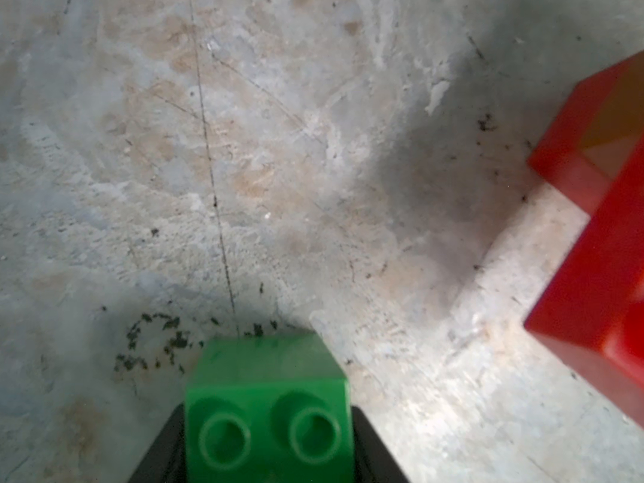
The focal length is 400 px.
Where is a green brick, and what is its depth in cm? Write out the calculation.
Pixel: (269, 392)
Opposite edges: (185, 441), (352, 437)
Apparent size = √((352 − 185)² + (441 − 437)²) = 167 px
Actual size ≈ 3.2 cm
Distance from the camera = focal length × actual size ÷ apparent size = 400 × 3.2 ÷ 167 = 7.7 cm
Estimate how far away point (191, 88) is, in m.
0.122
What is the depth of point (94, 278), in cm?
11.5
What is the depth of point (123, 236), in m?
0.117
